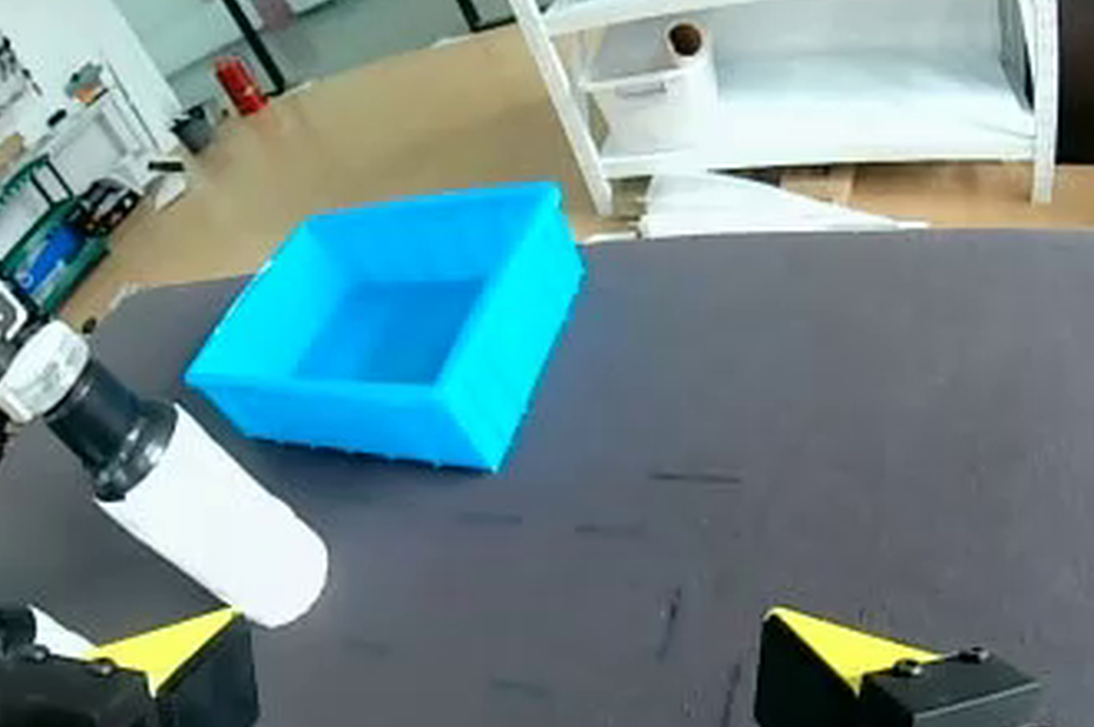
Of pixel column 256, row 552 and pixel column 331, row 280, pixel column 256, row 552 is higher.
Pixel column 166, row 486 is 11.7 cm above the table.
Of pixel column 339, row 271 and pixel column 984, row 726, pixel column 984, row 726 is higher.
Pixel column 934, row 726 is 19.5 cm above the table.
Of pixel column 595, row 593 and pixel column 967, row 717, pixel column 595, row 593 is lower.
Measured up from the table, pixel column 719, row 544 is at 0.0 cm.
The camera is 27.7 cm above the table.
